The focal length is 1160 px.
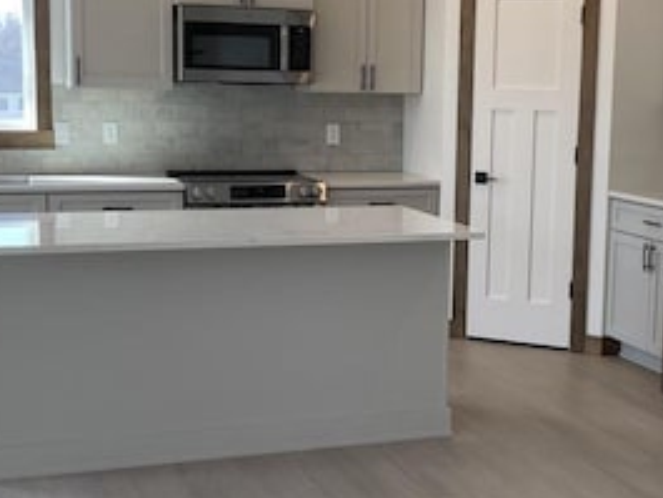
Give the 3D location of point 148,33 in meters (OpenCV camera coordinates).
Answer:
(-0.97, -1.16, 6.31)

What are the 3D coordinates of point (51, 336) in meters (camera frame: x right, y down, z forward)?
(-1.01, 0.32, 4.33)

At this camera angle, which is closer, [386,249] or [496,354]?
[386,249]

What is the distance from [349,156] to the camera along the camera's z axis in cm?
703

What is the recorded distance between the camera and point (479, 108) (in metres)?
6.40

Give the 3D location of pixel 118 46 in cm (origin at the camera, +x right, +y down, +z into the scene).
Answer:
(-113, -108, 628)

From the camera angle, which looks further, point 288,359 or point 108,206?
point 108,206

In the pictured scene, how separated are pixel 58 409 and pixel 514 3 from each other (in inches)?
132

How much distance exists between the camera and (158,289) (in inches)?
174

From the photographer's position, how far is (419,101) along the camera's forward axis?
6.89 metres

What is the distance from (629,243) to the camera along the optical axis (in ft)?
19.4

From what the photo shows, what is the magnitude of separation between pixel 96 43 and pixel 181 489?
114 inches

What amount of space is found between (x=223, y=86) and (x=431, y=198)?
4.45 ft

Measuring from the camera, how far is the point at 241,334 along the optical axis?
4.55 metres

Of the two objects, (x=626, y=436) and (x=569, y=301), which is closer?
(x=626, y=436)

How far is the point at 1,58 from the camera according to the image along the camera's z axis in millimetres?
6446

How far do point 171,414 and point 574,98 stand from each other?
2.89 meters

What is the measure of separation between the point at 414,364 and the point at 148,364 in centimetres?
108

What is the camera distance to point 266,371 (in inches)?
181

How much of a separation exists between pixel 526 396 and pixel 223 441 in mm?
1582

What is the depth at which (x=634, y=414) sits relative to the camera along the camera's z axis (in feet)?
16.9
